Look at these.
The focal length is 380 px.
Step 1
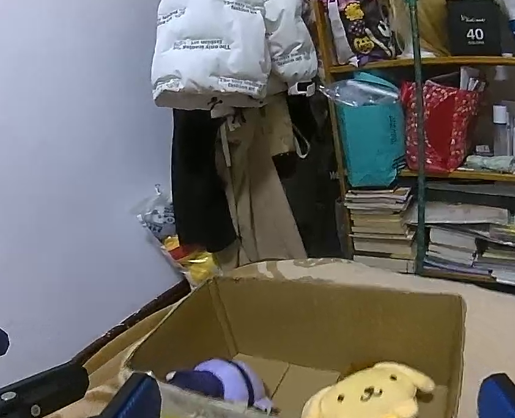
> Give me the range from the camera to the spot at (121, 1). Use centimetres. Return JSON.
{"value_cm": 114.9}
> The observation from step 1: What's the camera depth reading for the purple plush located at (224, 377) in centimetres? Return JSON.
{"value_cm": 29.8}
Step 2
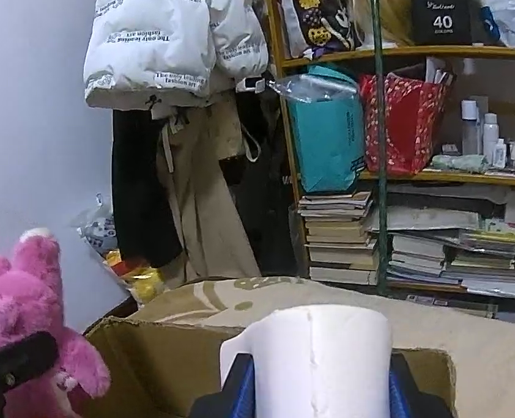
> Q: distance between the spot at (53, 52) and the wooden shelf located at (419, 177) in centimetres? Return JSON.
{"value_cm": 115.5}
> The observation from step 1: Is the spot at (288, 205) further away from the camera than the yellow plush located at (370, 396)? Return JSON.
{"value": true}
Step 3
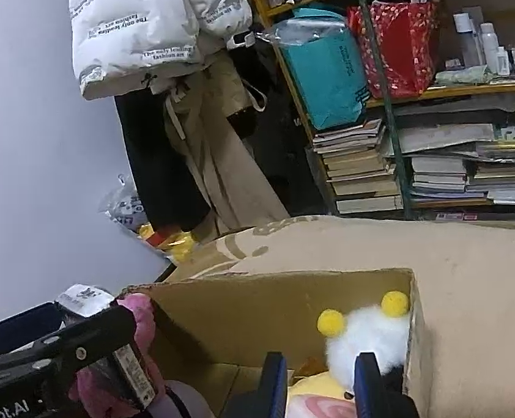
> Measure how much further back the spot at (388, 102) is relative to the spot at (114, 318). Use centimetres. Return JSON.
{"value_cm": 66.8}
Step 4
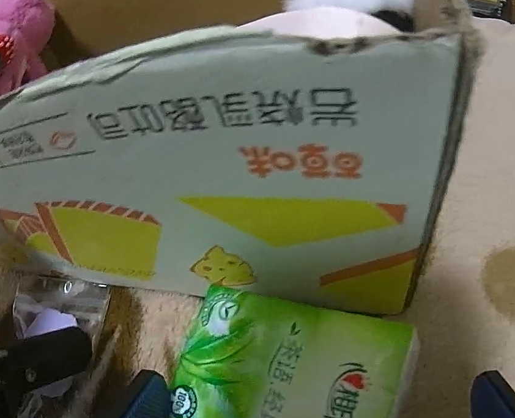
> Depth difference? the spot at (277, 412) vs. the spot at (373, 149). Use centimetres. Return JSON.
{"value_cm": 2.4}
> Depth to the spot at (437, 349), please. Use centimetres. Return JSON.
{"value_cm": 12.0}
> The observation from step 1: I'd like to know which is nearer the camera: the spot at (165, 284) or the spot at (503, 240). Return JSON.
{"value": "spot at (503, 240)"}
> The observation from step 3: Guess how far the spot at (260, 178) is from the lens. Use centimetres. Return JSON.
{"value_cm": 112.5}
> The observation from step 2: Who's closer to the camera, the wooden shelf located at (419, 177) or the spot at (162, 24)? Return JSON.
{"value": "spot at (162, 24)"}
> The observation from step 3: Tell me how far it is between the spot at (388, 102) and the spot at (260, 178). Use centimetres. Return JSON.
{"value_cm": 44.5}
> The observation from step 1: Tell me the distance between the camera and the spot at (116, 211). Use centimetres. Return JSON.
{"value_cm": 122.2}
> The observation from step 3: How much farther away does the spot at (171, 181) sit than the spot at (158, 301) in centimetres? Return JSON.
{"value_cm": 77.0}
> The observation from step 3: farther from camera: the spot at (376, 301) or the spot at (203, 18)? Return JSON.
{"value": "spot at (203, 18)"}
